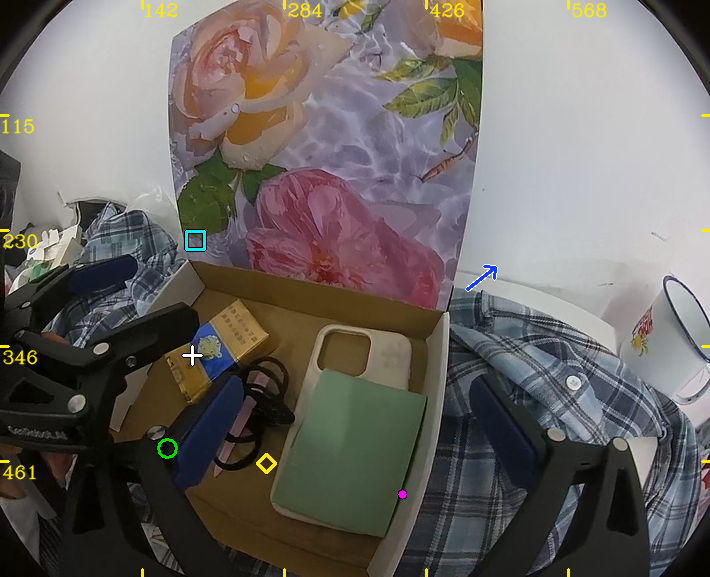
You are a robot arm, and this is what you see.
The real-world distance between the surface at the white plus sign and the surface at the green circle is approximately 14.5 cm.
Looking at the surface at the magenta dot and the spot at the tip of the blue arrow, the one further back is the spot at the tip of the blue arrow.
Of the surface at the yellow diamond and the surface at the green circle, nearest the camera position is the surface at the green circle.
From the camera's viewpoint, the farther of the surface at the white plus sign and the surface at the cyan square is the surface at the cyan square.
